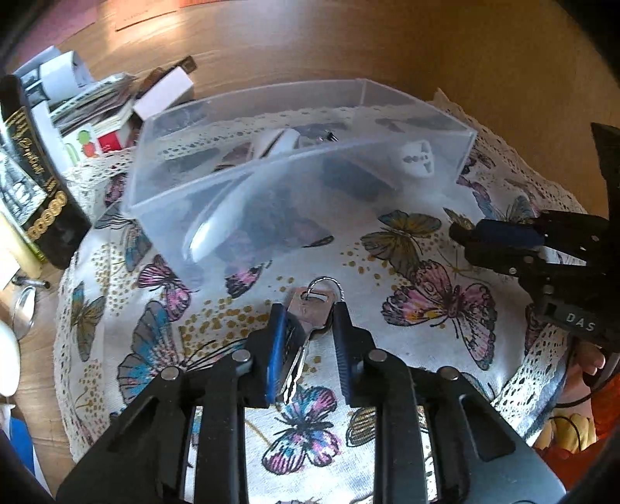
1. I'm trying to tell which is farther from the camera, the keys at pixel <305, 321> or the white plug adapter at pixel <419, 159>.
white plug adapter
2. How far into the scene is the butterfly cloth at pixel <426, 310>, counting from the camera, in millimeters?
133
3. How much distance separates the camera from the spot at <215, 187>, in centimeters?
9.2
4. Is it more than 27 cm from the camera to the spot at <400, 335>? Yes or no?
No.
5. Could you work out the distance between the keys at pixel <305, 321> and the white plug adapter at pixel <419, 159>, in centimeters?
13.3
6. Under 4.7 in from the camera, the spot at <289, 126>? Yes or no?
No.
